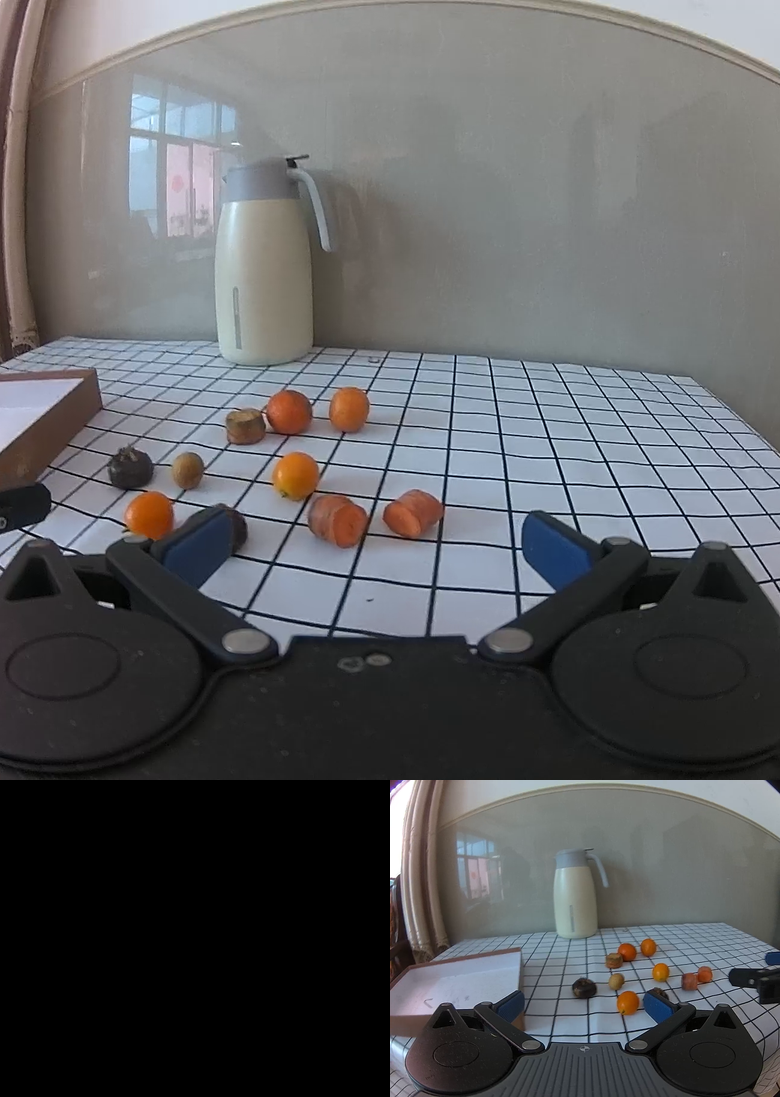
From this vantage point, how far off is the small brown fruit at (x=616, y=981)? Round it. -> About 29 centimeters from the camera.
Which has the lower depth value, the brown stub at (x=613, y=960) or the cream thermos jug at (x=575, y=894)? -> The brown stub, it seems.
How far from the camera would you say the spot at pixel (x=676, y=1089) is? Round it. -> 4 centimeters.
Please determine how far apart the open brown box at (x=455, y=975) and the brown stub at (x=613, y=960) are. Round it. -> Best guess: 37 centimeters.
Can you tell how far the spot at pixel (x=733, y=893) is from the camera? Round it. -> The depth is 60 centimeters.
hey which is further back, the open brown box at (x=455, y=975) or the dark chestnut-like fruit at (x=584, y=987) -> The open brown box.
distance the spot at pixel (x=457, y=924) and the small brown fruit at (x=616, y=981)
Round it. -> Estimated: 72 centimeters.
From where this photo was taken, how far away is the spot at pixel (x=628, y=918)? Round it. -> About 65 centimeters.
